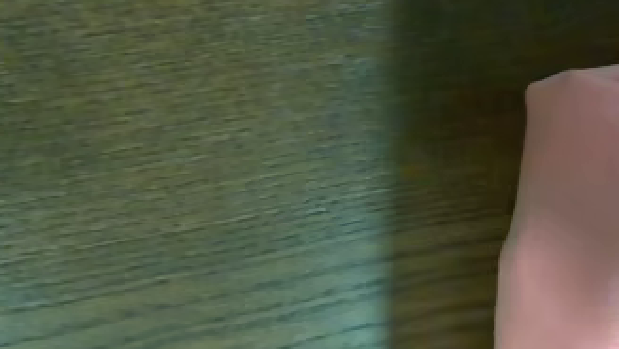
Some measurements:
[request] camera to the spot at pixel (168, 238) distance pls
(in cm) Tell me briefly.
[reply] Close to 13.2 centimeters.
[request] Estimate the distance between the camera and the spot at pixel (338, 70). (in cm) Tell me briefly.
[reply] 13.4 centimeters from the camera.
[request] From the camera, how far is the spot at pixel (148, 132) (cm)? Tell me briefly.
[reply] 12.7 centimeters or so.
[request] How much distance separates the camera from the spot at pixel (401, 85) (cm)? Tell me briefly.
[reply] Somewhere near 13.8 centimeters.
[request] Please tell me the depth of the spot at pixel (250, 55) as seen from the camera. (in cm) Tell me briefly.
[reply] Close to 12.9 centimeters.
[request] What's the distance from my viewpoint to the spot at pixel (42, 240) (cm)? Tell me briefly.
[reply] Roughly 12.6 centimeters.
